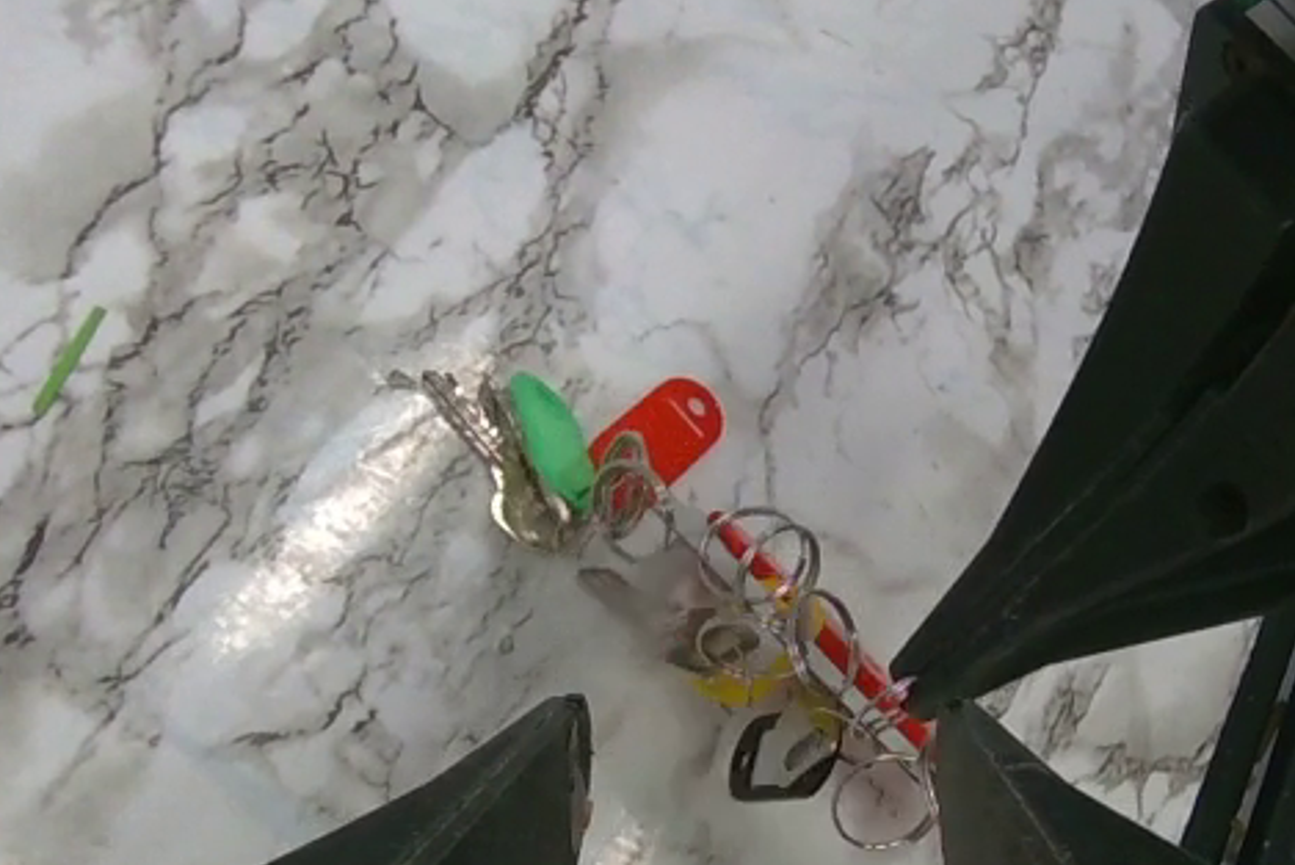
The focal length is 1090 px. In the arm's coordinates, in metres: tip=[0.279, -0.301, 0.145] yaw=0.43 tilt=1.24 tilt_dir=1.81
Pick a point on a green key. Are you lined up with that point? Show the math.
Green key: pixel (556, 443)
Spot straight below the gripper: (519, 815)
Gap right in the picture ≈ -0.003 m
Gap up in the picture ≈ 0.086 m
Picture right, in the arm's axes = (cos(yaw), sin(yaw)) = (cos(0.43), sin(0.43)) = (0.909, 0.417)
Picture up, in the arm's axes = (-sin(yaw), cos(yaw)) = (-0.417, 0.909)
Move = gap right * picture right + gap up * picture up = -0.003 * (0.909, 0.417) + 0.086 * (-0.417, 0.909) = (-0.039, 0.077) m
Target = tip + move = (0.279, -0.301) + (-0.039, 0.077) = (0.240, -0.224) m
Length of the move = sqrt((-0.039)^2 + 0.077^2) = 0.086 m
Lined up (within 0.02 m)? 0.086 >= 0.02, so no
